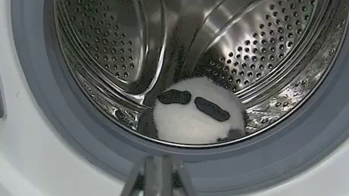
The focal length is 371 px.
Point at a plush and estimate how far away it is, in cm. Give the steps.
Location: (197, 117)
Endpoints: (147, 110), (244, 110)
Span in the image = 244 - 147 = 97 px
True span ~ 14.3 cm
Depth = focal length * true span / span in the image = 371 * 14.3 / 97 = 54.7 cm
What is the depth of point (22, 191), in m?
0.400
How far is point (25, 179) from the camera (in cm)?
40.3
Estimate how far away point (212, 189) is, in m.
0.403
